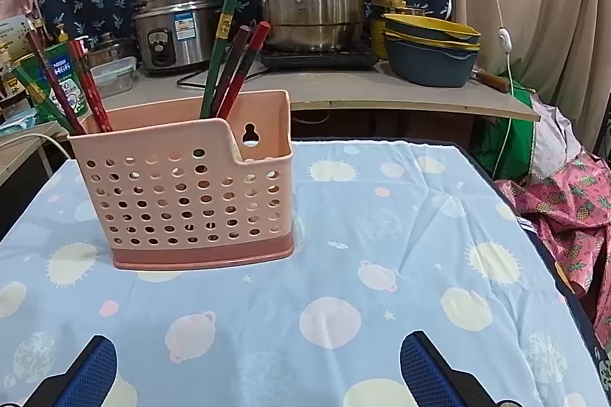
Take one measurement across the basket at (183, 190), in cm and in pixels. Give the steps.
True size ≈ 15.8 cm
Opposite edges: (177, 99), (194, 268)
Size in pixels = √((194 − 177)² + (268 − 99)²) = 170 px
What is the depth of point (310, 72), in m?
0.756
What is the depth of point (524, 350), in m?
0.222
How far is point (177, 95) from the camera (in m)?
0.707
